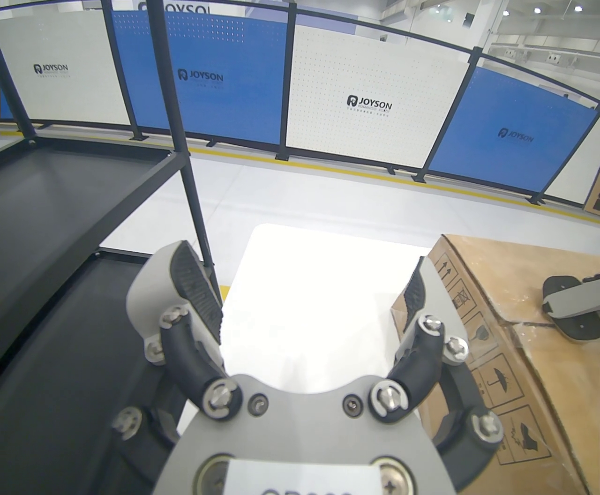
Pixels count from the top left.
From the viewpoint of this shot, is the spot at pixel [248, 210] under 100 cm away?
Nope.
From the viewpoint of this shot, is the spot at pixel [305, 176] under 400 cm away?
Yep.
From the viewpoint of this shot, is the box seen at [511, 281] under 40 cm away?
Yep.
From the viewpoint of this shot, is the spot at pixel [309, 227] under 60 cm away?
Nope.
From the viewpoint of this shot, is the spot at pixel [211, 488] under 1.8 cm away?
Nope.
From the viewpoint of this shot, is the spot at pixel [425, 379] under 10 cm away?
Yep.
